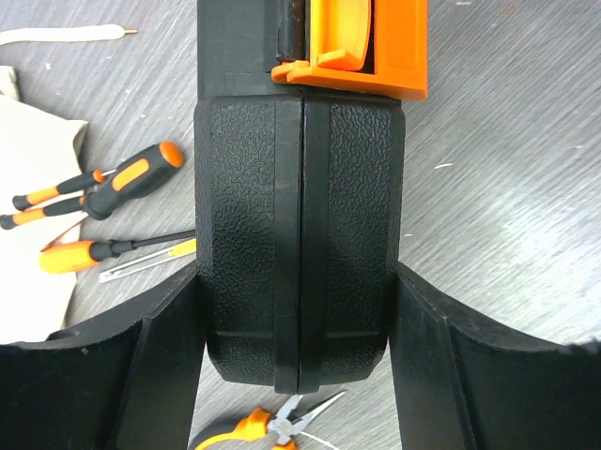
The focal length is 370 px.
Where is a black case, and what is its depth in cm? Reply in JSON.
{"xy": [299, 164], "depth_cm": 10.6}
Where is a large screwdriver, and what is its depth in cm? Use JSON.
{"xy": [145, 172], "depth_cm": 27.8}
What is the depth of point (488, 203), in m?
0.220
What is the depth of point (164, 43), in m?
0.292
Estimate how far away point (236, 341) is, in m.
0.118
